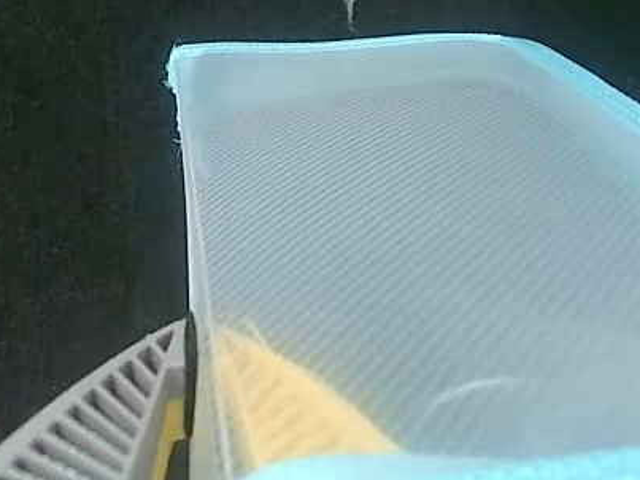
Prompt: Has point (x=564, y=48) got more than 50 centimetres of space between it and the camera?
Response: No

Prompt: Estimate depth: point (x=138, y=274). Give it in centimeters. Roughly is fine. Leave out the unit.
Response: 24

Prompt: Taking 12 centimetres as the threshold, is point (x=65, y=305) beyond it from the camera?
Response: Yes

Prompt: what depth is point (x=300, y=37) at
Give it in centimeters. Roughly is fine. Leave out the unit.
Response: 24

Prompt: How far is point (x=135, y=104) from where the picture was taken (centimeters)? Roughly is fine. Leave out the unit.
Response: 24

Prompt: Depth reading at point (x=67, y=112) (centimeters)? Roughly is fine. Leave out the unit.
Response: 23

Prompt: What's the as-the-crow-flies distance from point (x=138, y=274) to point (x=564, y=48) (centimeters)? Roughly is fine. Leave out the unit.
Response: 16

